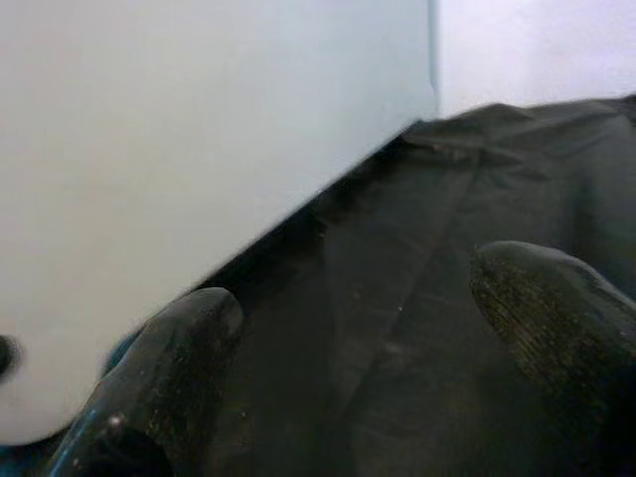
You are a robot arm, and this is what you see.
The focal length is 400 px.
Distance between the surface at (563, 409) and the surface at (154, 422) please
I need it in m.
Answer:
about 0.068 meters
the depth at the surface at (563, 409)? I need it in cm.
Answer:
about 6.9 centimeters
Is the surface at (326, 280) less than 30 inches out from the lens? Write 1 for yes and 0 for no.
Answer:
1
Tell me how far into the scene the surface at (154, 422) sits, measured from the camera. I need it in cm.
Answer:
about 6.0 centimeters
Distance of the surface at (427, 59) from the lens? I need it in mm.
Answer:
about 491 millimeters
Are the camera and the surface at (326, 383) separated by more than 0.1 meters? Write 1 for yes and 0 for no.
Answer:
1
